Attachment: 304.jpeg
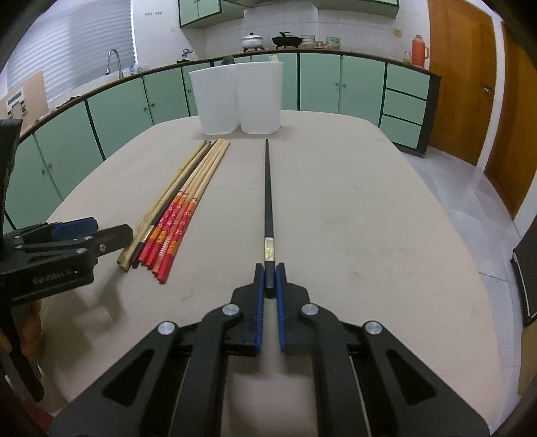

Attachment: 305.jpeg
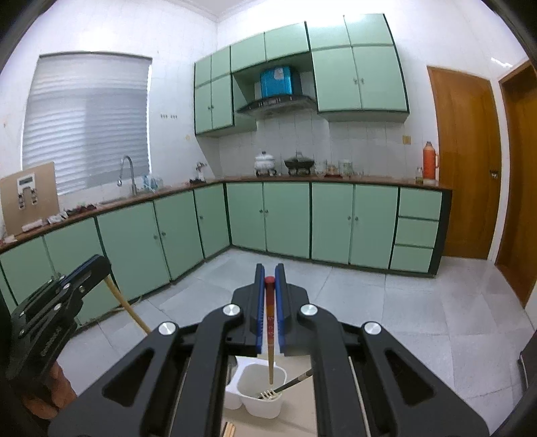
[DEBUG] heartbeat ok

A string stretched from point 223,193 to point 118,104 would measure 153.1cm.
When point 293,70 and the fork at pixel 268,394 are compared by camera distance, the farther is point 293,70.
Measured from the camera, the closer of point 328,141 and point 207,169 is point 328,141.
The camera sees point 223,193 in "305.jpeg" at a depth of 216.2cm.
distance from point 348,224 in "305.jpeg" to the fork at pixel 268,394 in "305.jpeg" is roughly 154.0cm
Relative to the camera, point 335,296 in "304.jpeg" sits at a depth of 11.4cm.
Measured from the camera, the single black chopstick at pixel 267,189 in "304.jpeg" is 19.3cm away.
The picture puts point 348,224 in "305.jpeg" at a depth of 160.9cm.
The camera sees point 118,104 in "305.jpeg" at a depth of 138.7cm.
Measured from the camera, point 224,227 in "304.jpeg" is 16.3cm away.
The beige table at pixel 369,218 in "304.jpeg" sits 16.2cm from the camera.
